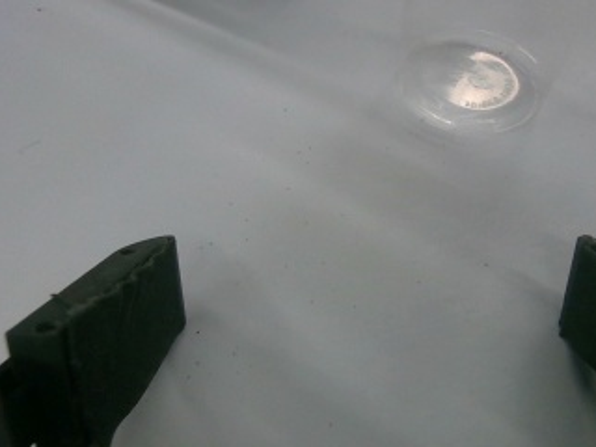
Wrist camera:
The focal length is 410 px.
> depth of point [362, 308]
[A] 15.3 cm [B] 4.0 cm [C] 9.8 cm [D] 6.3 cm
C
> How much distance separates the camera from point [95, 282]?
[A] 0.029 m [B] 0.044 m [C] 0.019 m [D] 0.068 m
D
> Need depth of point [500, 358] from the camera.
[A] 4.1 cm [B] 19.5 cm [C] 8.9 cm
C
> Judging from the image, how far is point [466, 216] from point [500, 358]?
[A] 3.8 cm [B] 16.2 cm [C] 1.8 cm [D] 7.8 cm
A
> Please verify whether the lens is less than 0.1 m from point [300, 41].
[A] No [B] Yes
A
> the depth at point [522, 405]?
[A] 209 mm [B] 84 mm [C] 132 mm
B
